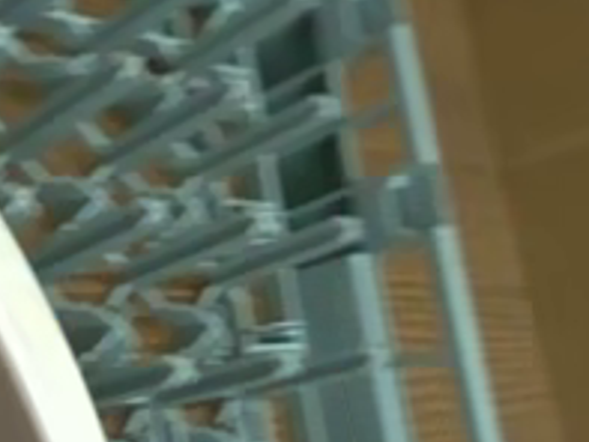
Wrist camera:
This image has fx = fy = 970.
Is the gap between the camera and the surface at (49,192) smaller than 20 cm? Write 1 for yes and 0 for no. 0
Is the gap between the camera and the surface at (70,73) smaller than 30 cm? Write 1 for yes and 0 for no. 0
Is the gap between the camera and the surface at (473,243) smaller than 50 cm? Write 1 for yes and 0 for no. 0
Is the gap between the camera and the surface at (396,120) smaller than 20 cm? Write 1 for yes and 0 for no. 0
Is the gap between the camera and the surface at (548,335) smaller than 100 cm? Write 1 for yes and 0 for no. 1
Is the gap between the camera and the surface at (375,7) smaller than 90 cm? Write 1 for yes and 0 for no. 1
